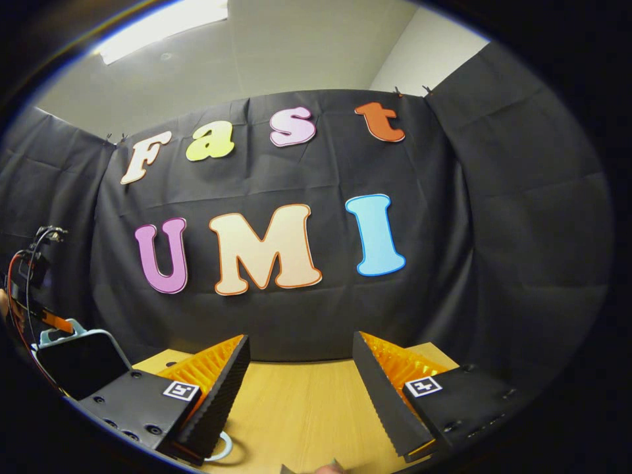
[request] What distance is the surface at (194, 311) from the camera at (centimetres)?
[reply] 62.4
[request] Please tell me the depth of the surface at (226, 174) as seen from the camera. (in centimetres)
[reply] 70.7
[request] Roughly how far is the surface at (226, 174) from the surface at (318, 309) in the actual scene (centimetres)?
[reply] 64.7
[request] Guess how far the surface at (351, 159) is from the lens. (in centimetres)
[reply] 74.6
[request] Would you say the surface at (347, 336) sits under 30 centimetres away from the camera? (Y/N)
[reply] N
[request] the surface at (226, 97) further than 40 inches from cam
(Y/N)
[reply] Y
